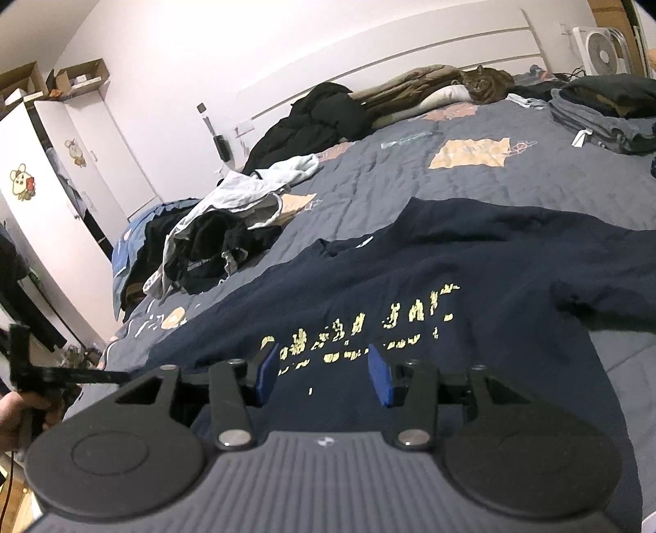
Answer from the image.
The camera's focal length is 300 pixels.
In the real scene, the point at x=406, y=135 and the point at x=516, y=342 are separated by 0.86 meters, point to point.
The point at x=243, y=75 lies at roughly 1.49 meters from the camera.
Looking through the camera, the point at x=212, y=79 is about 1.54 meters away.
The camera sees the point at x=406, y=135 at a depth of 0.90 meters.
In terms of distance to the camera, between the point at x=516, y=342 and the point at x=326, y=421 the larger belongs to the point at x=326, y=421.
